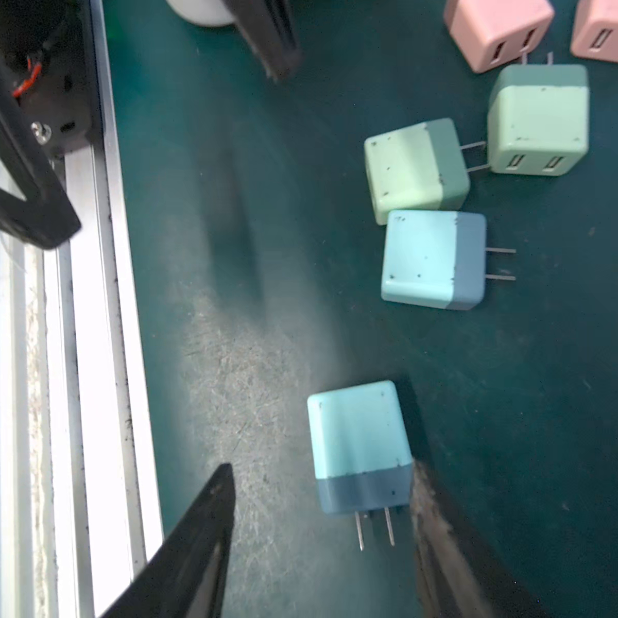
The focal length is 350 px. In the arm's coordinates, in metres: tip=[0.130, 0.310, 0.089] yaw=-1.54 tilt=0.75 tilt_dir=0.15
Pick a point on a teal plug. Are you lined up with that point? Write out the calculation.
Teal plug: pixel (357, 447)
Going straight down, the gripper lands at: (340, 460)
Gap right in the image: about 0.007 m
Gap up in the image: about 0.006 m
Image right, in the arm's axes = (cos(yaw), sin(yaw)) = (cos(-1.54), sin(-1.54)) = (0.031, -1.000)
Image up, in the arm's axes = (-sin(yaw), cos(yaw)) = (1.000, 0.031)
Move = gap right * image right + gap up * image up = 0.007 * (0.031, -1.000) + 0.006 * (1.000, 0.031) = (0.006, -0.007) m
Target = tip + move = (0.130, 0.310) + (0.006, -0.007) = (0.136, 0.303) m
Distance to move = sqrt(0.006^2 + (-0.007)^2) = 0.009 m
Lined up (within 0.02 m)? 0.009 < 0.02, so yes
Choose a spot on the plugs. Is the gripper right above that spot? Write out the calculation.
Plugs: pixel (432, 259)
Going straight down, the gripper lands at: (340, 460)
Gap right in the image: about 0.044 m
Gap up in the image: about 0.083 m
Image right, in the arm's axes = (cos(yaw), sin(yaw)) = (cos(-1.54), sin(-1.54)) = (0.031, -1.000)
Image up, in the arm's axes = (-sin(yaw), cos(yaw)) = (1.000, 0.031)
Move = gap right * image right + gap up * image up = 0.044 * (0.031, -1.000) + 0.083 * (1.000, 0.031) = (0.084, -0.041) m
Target = tip + move = (0.130, 0.310) + (0.084, -0.041) = (0.214, 0.269) m
Distance to move = sqrt(0.084^2 + (-0.041)^2) = 0.093 m
Lined up (within 0.02 m)? 0.093 >= 0.02, so no
